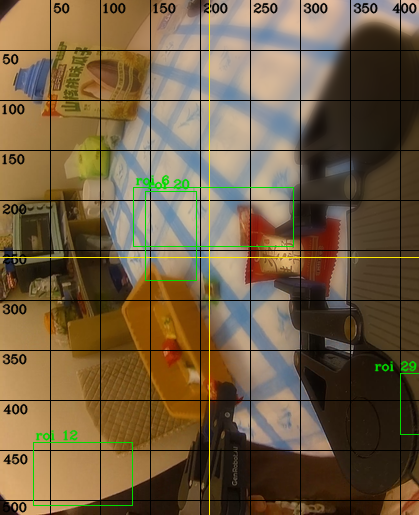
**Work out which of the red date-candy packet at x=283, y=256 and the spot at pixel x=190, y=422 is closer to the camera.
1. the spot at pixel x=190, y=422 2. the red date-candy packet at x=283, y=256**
2

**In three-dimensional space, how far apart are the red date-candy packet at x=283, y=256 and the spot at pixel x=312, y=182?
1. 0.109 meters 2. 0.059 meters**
2

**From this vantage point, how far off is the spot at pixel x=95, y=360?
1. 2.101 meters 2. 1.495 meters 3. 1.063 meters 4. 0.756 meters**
3

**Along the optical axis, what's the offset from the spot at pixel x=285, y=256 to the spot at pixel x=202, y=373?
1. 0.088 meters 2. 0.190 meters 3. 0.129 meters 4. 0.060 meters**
2

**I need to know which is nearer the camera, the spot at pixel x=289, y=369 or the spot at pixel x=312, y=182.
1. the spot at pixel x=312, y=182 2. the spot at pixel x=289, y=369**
1

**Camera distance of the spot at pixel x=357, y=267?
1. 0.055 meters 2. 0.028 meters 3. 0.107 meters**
1

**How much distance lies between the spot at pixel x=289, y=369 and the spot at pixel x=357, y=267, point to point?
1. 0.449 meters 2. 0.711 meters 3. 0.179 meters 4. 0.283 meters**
4

